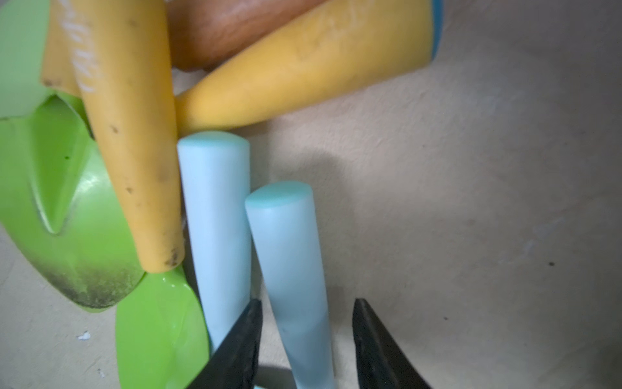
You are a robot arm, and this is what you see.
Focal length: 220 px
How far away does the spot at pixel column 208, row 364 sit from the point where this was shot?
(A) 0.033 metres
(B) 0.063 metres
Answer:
B
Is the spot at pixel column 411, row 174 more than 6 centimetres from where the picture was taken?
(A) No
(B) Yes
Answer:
B
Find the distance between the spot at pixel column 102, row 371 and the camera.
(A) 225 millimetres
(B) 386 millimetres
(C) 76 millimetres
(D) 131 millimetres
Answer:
D
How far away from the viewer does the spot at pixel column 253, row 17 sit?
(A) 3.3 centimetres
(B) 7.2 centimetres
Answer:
B
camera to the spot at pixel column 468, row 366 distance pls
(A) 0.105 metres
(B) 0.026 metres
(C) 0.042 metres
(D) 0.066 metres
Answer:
A
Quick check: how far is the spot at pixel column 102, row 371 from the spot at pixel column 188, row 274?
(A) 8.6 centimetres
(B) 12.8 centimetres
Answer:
A
